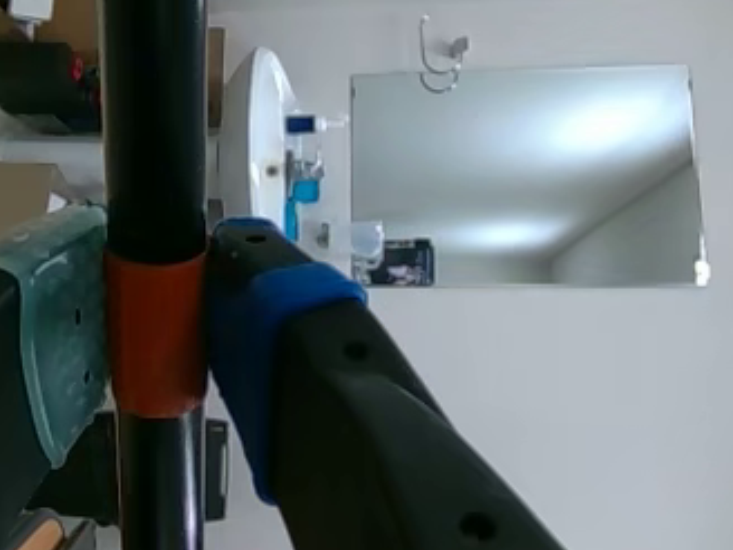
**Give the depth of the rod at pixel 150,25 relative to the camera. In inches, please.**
Somewhere near 3.7 in.

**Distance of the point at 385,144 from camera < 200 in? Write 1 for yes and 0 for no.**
1

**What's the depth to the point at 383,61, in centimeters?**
263.4 cm from the camera.

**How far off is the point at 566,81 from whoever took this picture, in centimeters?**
Maybe 259.8 cm.

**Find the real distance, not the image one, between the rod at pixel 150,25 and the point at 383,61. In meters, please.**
That's roughly 2.614 m.

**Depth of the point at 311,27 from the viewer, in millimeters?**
That's 2649 mm.

